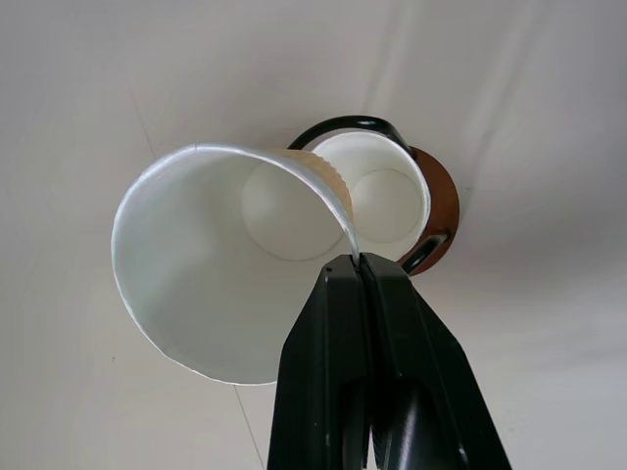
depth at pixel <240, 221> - 6.9 inches
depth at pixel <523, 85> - 10.6 inches
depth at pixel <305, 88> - 12.9 inches
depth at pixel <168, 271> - 5.0 inches
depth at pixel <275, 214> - 7.0 inches
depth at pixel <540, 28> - 10.4 inches
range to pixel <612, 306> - 10.3 inches
